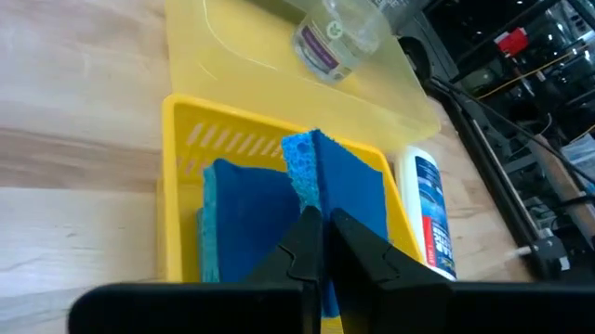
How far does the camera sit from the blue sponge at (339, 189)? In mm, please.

111

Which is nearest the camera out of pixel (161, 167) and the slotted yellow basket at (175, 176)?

slotted yellow basket at (175, 176)

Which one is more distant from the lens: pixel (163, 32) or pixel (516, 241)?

pixel (516, 241)

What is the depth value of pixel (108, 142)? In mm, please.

156

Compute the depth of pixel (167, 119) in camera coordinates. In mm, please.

118

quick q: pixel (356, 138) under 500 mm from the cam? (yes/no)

Yes

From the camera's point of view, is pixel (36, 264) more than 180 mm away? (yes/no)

No

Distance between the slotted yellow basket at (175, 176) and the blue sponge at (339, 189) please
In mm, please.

61

